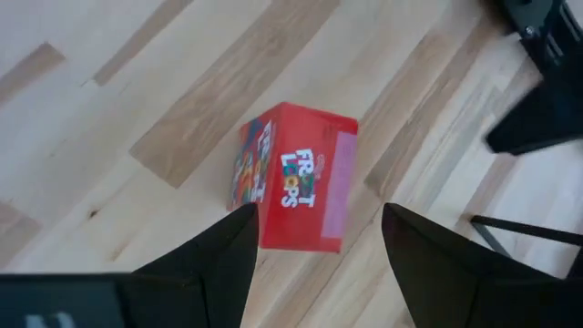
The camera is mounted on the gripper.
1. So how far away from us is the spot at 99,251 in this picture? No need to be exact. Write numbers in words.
nine inches
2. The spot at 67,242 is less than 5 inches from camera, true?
no
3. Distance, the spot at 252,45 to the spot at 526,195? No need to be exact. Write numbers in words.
sixteen inches
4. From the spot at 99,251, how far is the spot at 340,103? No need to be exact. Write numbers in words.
nine inches
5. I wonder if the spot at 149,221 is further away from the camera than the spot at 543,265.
no
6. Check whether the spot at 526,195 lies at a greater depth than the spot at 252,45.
yes
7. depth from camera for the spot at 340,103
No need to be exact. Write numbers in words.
eleven inches
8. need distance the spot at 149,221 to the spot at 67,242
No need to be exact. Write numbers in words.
two inches
